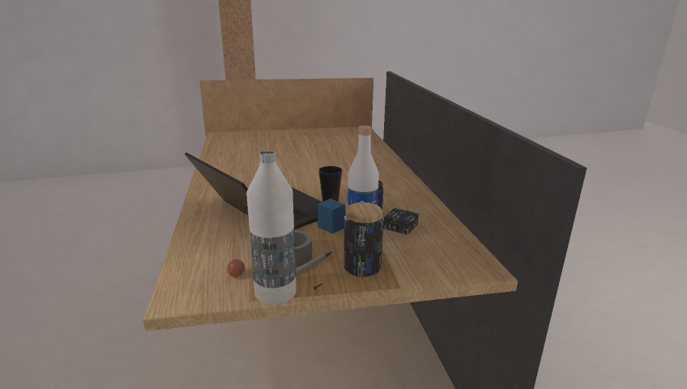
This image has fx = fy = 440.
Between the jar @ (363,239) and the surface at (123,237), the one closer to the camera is the jar @ (363,239).
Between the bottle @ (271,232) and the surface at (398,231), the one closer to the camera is the bottle @ (271,232).
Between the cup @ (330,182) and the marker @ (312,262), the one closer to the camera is the marker.
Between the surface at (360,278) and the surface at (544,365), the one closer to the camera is the surface at (360,278).
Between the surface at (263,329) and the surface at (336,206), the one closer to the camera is the surface at (336,206).
